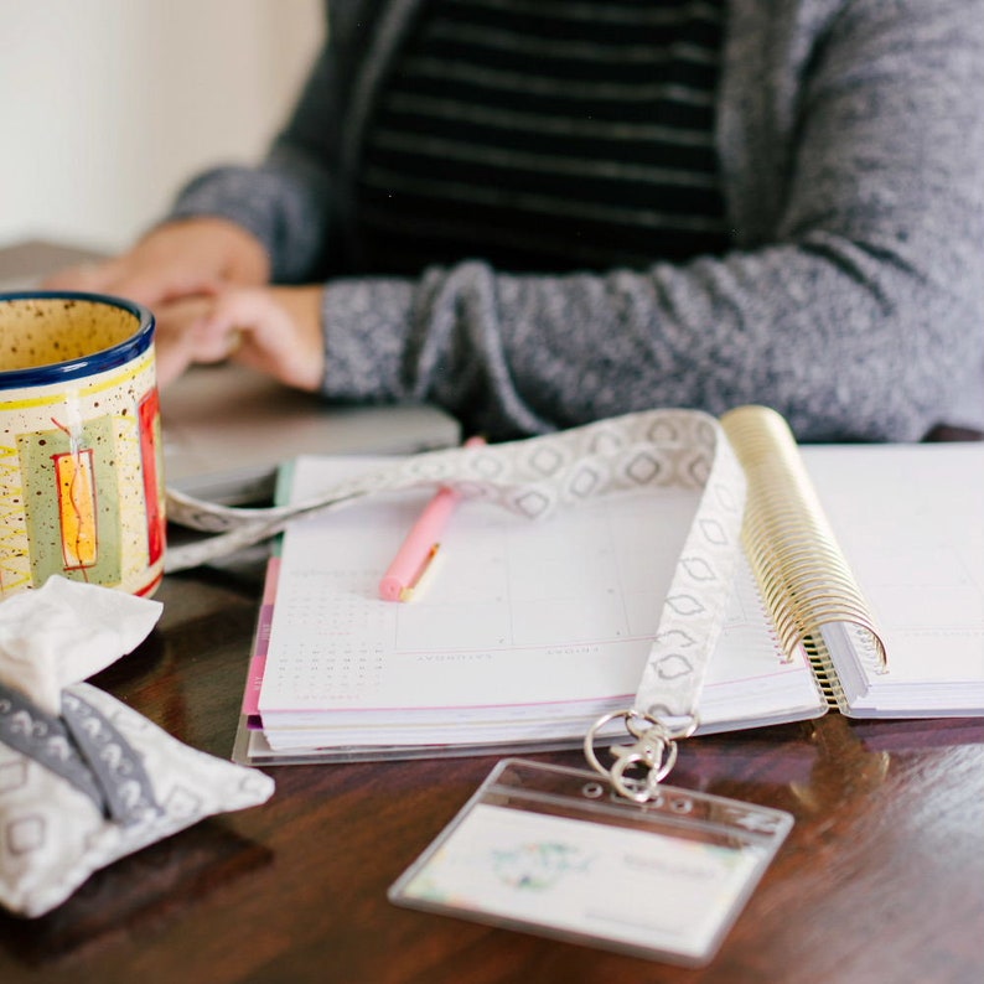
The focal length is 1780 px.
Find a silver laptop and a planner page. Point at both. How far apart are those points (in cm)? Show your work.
Silver laptop: pixel (273, 430), depth ~ 78.7 cm
Planner page: pixel (492, 626), depth ~ 60.2 cm
Gap across the image ~ 12.1 cm
Depth gap = 78.7 - 60.2 = 18.5 cm
Distance = sqrt(gap across the image**2 + depth gap**2) = sqrt(12.1**2 + 18.5**2) = 22.1 cm
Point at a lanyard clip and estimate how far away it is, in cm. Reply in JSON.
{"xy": [640, 752], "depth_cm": 54.7}
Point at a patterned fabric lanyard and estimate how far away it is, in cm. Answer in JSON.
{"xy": [542, 495], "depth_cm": 67.0}
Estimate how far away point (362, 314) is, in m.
0.82
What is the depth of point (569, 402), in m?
0.80
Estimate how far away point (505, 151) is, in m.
1.03
